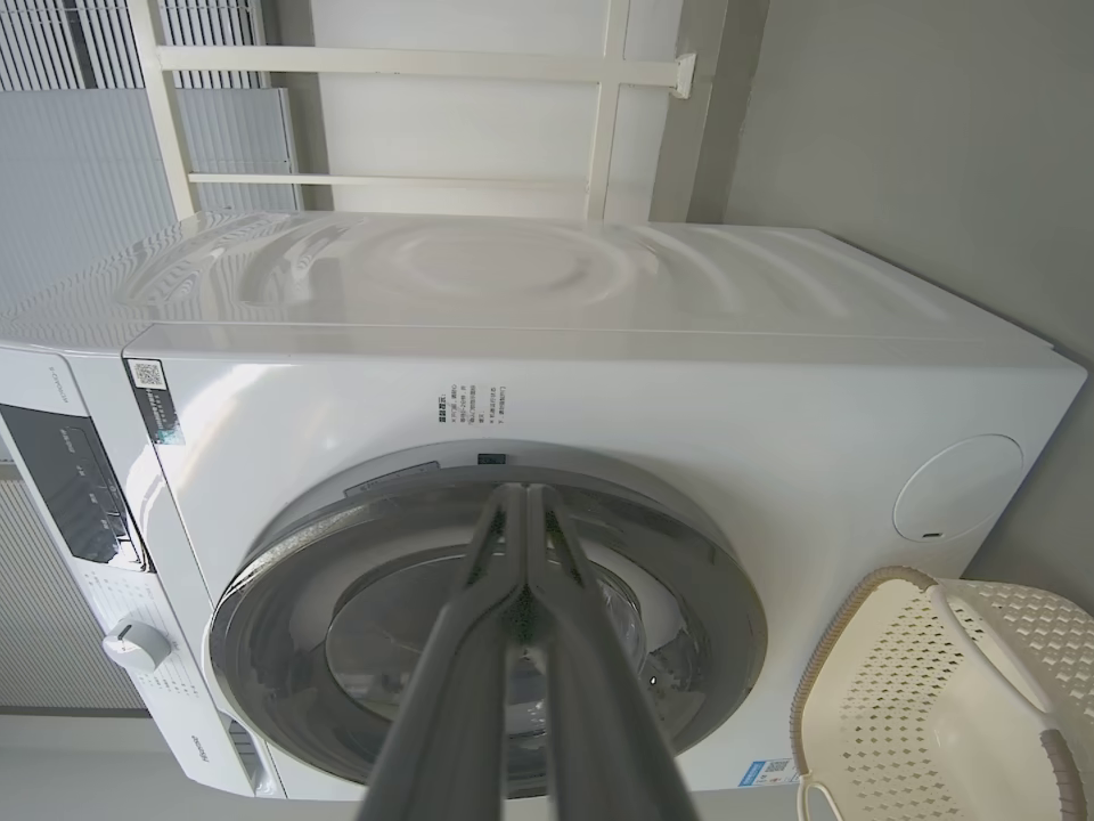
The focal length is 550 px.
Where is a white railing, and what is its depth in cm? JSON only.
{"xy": [607, 70], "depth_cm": 90.5}
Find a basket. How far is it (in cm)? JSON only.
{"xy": [982, 714], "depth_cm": 48.8}
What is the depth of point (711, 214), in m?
0.926
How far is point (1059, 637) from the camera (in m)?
0.327
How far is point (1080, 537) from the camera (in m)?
0.392
